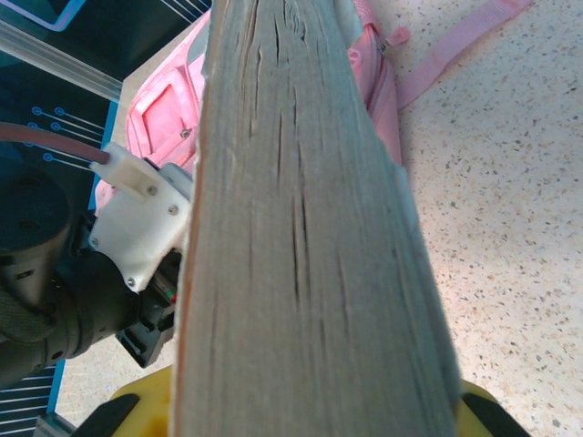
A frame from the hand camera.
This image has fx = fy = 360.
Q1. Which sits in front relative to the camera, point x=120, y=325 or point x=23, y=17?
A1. point x=120, y=325

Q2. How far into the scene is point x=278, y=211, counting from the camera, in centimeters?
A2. roughly 6.3 cm

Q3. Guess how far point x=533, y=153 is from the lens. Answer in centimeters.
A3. roughly 23.5 cm

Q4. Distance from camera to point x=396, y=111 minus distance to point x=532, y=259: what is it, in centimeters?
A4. roughly 8.6 cm

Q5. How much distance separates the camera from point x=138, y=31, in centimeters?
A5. roughly 69.9 cm

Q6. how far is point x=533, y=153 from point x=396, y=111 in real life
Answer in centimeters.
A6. roughly 11.3 cm

